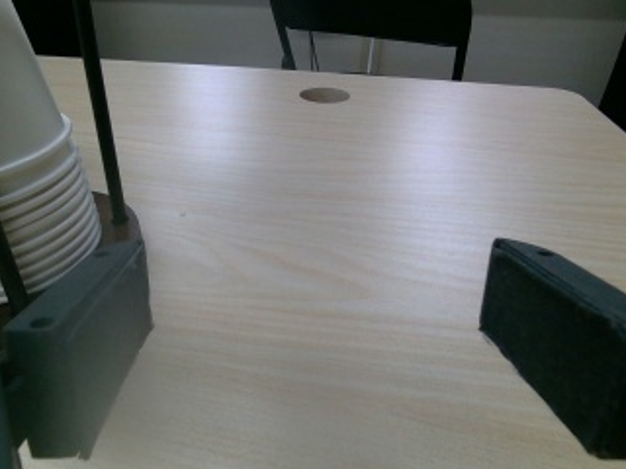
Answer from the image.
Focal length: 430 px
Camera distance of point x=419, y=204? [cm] approx. 25.5 centimeters
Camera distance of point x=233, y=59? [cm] approx. 153.1 centimeters
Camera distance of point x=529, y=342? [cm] approx. 8.4 centimeters
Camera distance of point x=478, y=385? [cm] approx. 15.5 centimeters
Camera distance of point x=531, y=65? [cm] approx. 142.2 centimeters
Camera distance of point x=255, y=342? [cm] approx. 16.4 centimeters
